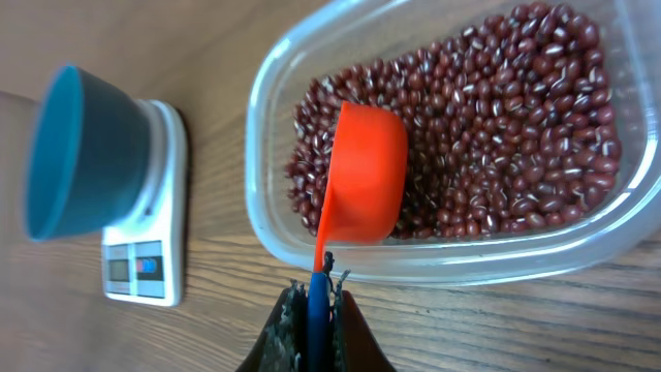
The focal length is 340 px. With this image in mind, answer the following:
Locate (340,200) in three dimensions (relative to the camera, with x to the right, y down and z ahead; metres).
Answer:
(0.005, 0.006, 0.127)

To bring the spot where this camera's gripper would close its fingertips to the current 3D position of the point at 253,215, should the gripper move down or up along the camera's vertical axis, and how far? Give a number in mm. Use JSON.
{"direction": "up", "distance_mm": 20}

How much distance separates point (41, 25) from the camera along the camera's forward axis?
1.949 feet

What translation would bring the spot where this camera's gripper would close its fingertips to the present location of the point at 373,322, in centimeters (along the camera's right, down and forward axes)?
(2.7, 4.6, 10.2)

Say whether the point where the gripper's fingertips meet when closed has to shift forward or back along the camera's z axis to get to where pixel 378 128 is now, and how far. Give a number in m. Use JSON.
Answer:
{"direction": "forward", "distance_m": 0.038}

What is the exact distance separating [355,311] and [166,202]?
0.297 meters

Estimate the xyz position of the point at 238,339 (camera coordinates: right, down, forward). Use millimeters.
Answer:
(-72, 124, 267)

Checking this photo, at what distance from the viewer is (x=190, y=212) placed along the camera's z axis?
0.337 metres

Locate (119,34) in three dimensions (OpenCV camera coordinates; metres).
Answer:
(-0.358, -0.257, 0.570)

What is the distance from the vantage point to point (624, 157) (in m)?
0.110

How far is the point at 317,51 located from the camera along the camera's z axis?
16.5 centimetres

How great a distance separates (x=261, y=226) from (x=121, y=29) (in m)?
0.595

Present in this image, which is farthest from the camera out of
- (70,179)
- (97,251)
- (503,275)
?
(97,251)

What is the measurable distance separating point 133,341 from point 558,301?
0.412m

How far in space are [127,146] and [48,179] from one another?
0.152 meters

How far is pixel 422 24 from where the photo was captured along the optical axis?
149 millimetres

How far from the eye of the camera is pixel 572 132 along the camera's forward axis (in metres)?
0.123

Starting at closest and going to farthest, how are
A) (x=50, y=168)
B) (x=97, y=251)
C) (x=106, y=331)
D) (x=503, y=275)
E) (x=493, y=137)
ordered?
(x=503, y=275)
(x=493, y=137)
(x=50, y=168)
(x=106, y=331)
(x=97, y=251)

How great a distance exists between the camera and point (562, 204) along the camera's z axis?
0.120 m

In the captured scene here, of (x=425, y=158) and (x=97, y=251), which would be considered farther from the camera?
(x=97, y=251)

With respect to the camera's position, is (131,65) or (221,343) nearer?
(221,343)

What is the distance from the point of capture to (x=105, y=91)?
0.295m

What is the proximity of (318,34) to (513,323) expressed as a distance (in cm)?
16.1

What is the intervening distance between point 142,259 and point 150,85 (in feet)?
0.794

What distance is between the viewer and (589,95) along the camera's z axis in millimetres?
120

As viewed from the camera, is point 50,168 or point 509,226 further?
point 50,168

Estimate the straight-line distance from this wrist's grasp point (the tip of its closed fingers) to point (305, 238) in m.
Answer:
0.068
